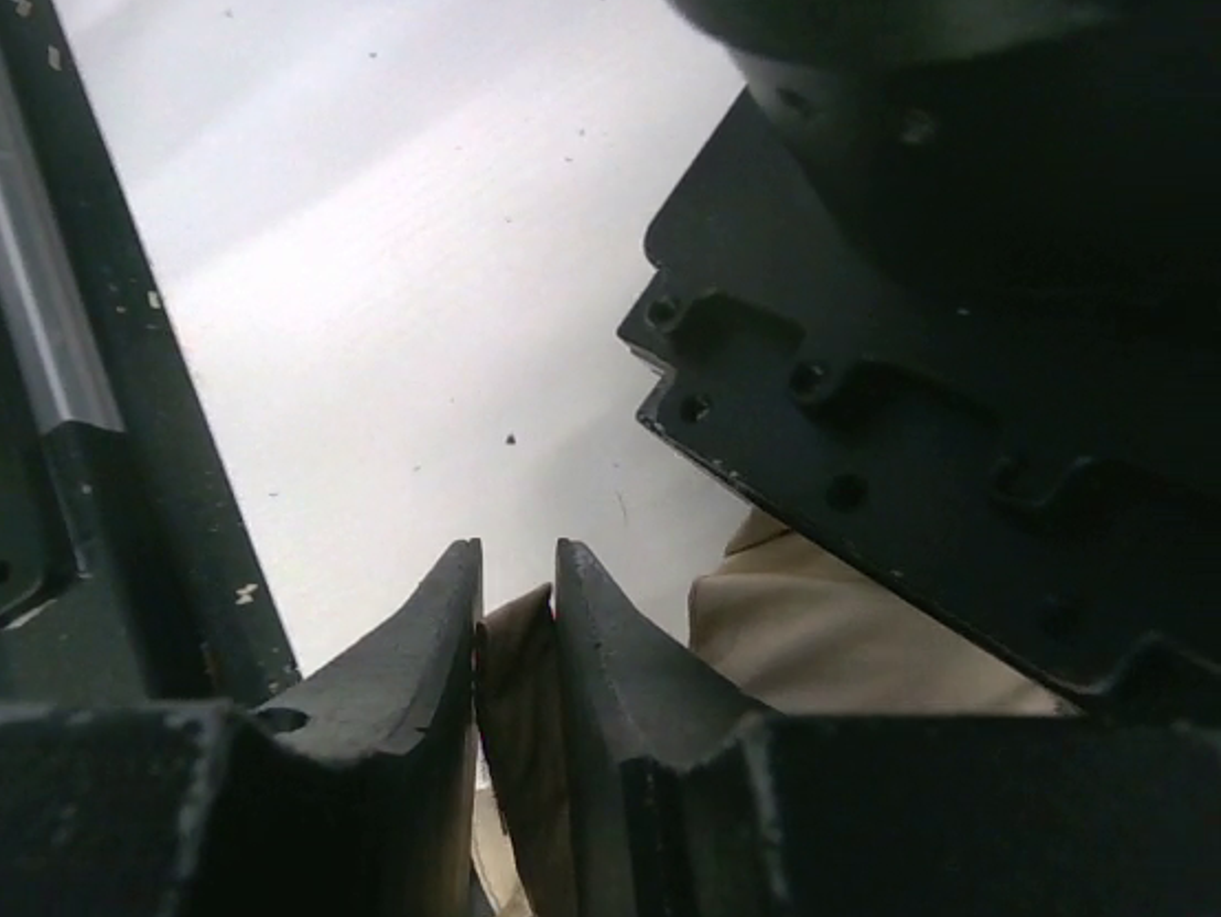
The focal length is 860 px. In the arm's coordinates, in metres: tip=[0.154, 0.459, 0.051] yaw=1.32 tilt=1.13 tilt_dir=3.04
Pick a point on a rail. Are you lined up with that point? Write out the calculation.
Rail: at (31, 305)
Spot straight below the gripper: (572, 566)
Gap right in the image ≈ -0.158 m
Gap up in the image ≈ 0.079 m
Image right, in the arm's axes = (cos(yaw), sin(yaw)) = (cos(1.32), sin(1.32)) = (0.248, 0.969)
Image up, in the arm's axes = (-sin(yaw), cos(yaw)) = (-0.969, 0.248)
Move = gap right × image right + gap up × image up = -0.158 × (0.248, 0.969) + 0.079 × (-0.969, 0.248) = (-0.116, -0.134) m
New position = tip + move = (0.154, 0.459) + (-0.116, -0.134) = (0.038, 0.325) m
Length of the move = √((-0.116)² + (-0.134)²) = 0.177 m
Lined up (within 0.02 m)? 0.177 ≥ 0.02, so no
